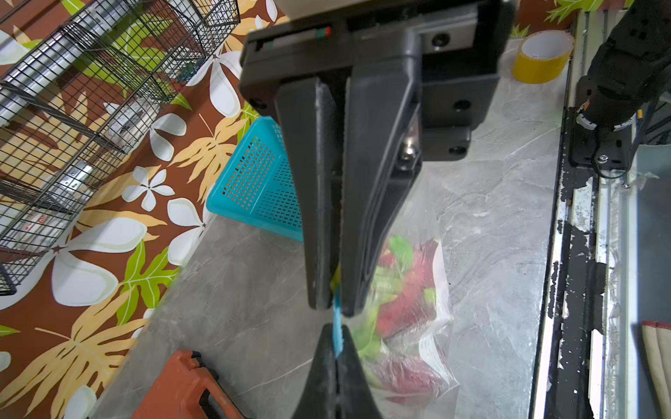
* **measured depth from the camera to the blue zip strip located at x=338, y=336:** 83 millimetres.
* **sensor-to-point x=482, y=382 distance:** 323 millimetres.
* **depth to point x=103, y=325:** 519 millimetres.
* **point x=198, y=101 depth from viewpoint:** 587 millimetres.
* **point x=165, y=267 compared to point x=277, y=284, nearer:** Point x=277, y=284.
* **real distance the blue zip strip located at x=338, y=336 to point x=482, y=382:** 363 millimetres.
